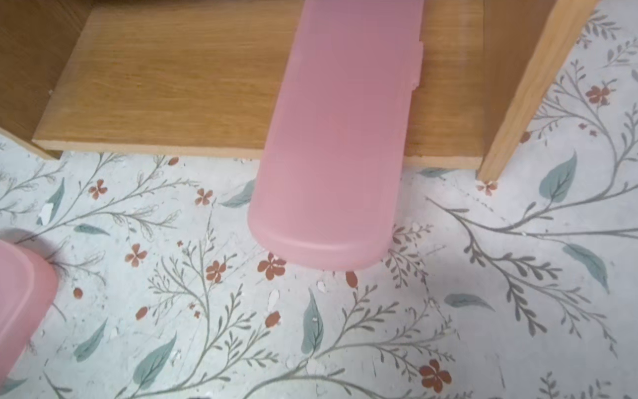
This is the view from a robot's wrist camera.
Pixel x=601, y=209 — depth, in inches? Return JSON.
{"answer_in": 6.9}
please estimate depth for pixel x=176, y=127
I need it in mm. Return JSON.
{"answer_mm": 236}
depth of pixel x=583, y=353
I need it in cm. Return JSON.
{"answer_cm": 14.9}
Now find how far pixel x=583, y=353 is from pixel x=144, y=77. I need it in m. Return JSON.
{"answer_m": 0.318}
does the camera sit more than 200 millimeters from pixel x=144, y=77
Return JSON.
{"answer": true}
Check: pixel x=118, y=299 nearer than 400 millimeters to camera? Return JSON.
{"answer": true}
